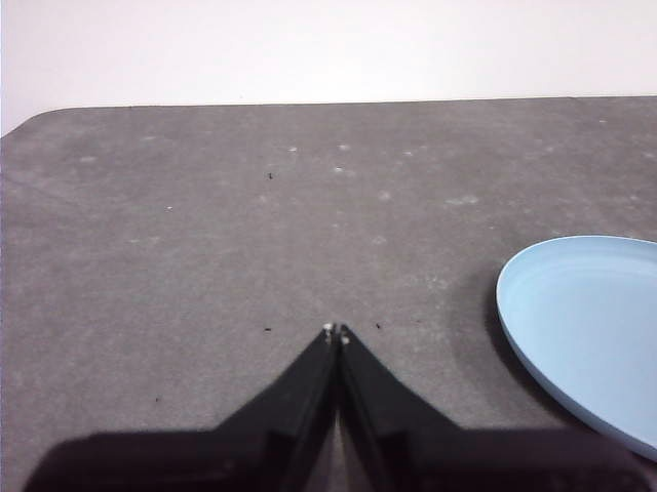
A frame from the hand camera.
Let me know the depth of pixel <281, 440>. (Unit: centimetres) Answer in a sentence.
The range from the camera to pixel <281, 440> is 6.5 cm.
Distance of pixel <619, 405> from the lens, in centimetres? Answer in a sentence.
Measured from the camera, pixel <619, 405> is 26.1 cm away.
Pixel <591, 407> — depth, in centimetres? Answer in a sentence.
Pixel <591, 407> is at a depth of 26.0 cm.
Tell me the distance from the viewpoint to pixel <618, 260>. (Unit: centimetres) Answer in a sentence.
The camera depth at pixel <618, 260> is 36.7 cm.
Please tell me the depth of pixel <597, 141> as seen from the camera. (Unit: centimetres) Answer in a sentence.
Looking through the camera, pixel <597, 141> is about 62.4 cm away.
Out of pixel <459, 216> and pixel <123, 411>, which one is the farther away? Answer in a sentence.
In this photo, of pixel <459, 216> and pixel <123, 411>, the more distant one is pixel <459, 216>.
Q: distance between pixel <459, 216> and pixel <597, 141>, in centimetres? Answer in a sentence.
Measured in 3D, the distance from pixel <459, 216> to pixel <597, 141> is 31.1 cm.
